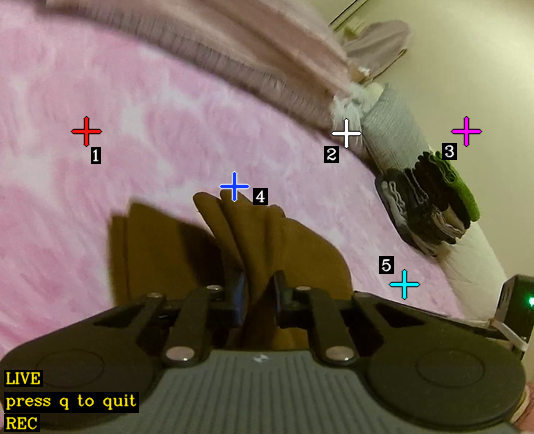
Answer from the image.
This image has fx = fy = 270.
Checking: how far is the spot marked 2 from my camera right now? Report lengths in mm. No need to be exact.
835 millimeters

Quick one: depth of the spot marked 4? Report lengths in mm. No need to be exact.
349 millimeters

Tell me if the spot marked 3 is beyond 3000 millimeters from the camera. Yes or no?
no

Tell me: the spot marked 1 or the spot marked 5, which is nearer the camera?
the spot marked 1

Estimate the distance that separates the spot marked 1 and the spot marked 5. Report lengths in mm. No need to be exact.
668 millimeters

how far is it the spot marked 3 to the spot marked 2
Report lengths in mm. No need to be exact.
906 millimeters

